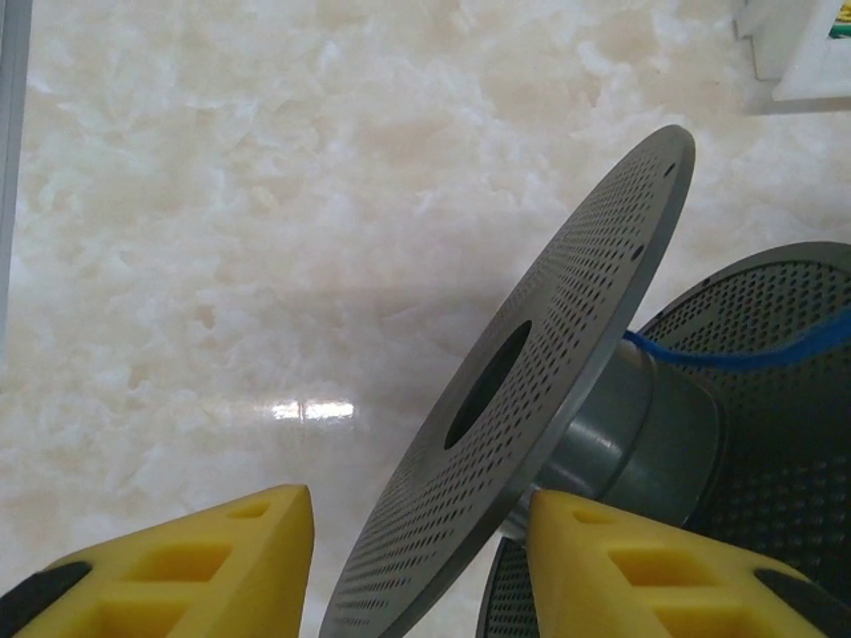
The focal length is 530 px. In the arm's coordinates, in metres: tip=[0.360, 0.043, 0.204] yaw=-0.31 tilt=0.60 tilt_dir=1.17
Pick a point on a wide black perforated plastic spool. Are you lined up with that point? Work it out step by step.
Wide black perforated plastic spool: at (778, 501)
Going straight down, the gripper lands at: (397, 438)
Error right in the image ≈ 0.076 m
Error up in the image ≈ 0.000 m
Image right, in the arm's axes = (cos(yaw), sin(yaw)) = (cos(-0.31), sin(-0.31)) = (0.952, -0.305)
Image up, in the arm's axes = (-sin(yaw), cos(yaw)) = (0.305, 0.952)
Move = error right × image right + error up × image up = 0.076 × (0.952, -0.305) + 0.000 × (0.305, 0.952) = (0.072, -0.023) m
Target = tip + move = (0.360, 0.043) + (0.072, -0.023) = (0.432, 0.020) m
Distance to move = √(0.072² + (-0.023)²) = 0.076 m
Lined up (within 0.02 m)? 0.076 ≥ 0.02, so no
